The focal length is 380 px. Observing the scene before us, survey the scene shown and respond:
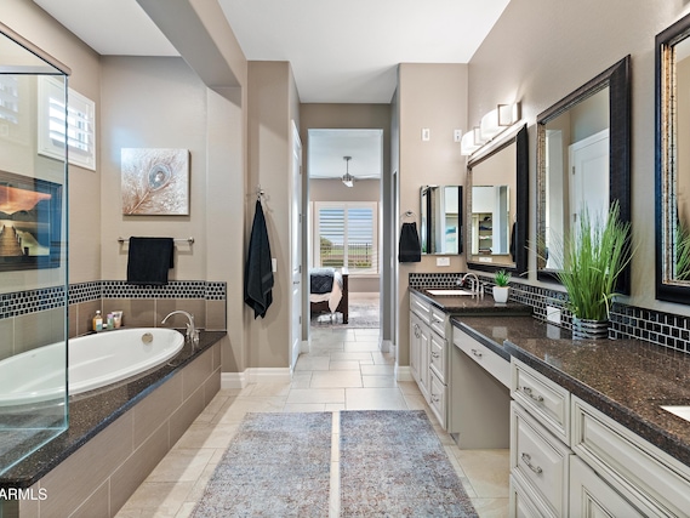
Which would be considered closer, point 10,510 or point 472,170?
point 10,510

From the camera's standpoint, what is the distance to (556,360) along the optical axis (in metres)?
1.28

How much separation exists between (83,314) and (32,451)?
2.10m

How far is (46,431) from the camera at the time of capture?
1.54 meters

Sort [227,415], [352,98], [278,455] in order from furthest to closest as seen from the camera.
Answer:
[352,98]
[227,415]
[278,455]

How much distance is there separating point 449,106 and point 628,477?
3274 mm

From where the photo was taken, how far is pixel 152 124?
11.4 ft

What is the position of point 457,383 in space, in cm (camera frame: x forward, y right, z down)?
(237, 71, 78)

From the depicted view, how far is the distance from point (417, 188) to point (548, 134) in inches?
54.1

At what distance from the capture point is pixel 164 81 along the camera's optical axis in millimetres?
3459

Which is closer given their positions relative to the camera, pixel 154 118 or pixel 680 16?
pixel 680 16

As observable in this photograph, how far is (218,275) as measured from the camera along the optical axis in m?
3.36

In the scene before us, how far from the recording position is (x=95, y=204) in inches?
133

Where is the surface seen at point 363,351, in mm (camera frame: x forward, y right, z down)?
(4573, 221, 1113)

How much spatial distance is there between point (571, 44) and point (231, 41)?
240 cm

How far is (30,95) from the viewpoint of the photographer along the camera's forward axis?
155 cm

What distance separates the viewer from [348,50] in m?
3.29

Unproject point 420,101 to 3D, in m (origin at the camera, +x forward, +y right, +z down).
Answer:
(3.50, 0.70, -1.46)

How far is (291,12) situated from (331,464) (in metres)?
3.08

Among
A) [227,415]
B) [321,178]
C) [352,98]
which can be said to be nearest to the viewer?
[227,415]

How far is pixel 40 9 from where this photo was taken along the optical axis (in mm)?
2788

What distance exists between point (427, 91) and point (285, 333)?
260 cm

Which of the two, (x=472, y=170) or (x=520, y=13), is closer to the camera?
(x=520, y=13)
